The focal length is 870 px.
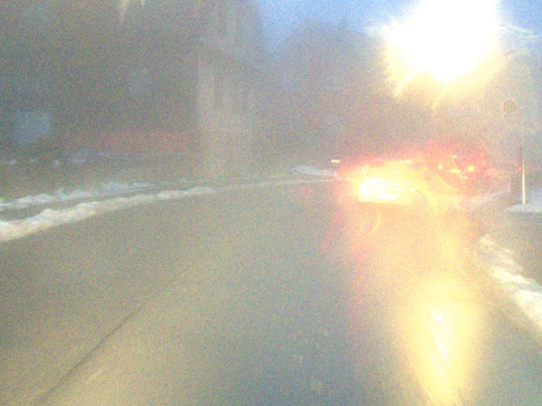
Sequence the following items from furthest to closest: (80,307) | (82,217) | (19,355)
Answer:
(82,217) > (80,307) > (19,355)

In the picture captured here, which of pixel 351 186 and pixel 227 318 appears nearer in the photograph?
pixel 227 318

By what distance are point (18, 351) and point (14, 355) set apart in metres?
0.17

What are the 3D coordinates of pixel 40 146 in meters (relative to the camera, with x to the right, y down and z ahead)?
(-5.93, -1.39, 22.62)

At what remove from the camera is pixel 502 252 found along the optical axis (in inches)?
496

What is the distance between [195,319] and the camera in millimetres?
7879

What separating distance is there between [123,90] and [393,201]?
48.0ft

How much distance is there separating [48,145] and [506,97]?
1274 cm

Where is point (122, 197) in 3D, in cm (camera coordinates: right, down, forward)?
(-334, -12, 1978)

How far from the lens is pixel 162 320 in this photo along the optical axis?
7.78 metres

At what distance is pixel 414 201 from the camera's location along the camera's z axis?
72.1ft

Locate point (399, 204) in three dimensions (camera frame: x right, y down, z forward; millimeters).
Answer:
(3268, 32, 21991)

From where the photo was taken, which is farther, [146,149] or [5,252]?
[146,149]

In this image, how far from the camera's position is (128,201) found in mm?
19620

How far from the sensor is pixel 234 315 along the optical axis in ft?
26.6

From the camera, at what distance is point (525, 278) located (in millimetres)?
10045

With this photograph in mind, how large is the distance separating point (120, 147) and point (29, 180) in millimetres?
13964

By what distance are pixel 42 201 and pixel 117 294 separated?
10.6 m

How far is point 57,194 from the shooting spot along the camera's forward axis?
2006 centimetres

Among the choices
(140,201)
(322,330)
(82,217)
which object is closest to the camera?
(322,330)

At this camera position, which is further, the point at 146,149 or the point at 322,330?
the point at 146,149

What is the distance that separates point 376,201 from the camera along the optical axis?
72.6ft

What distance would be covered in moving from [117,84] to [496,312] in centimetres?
2607
